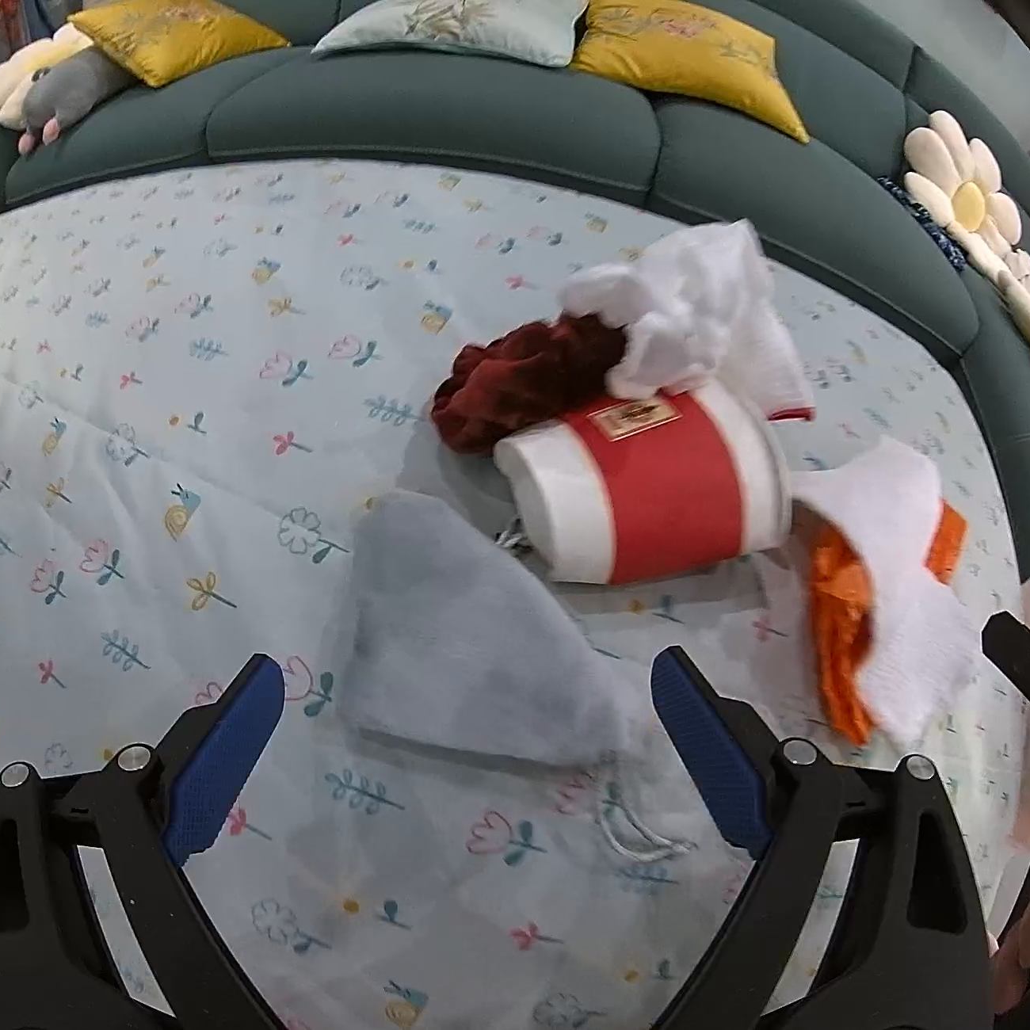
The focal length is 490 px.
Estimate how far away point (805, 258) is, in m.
0.52
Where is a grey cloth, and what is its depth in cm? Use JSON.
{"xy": [468, 656], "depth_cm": 13.2}
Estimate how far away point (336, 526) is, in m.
0.16
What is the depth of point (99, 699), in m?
0.13
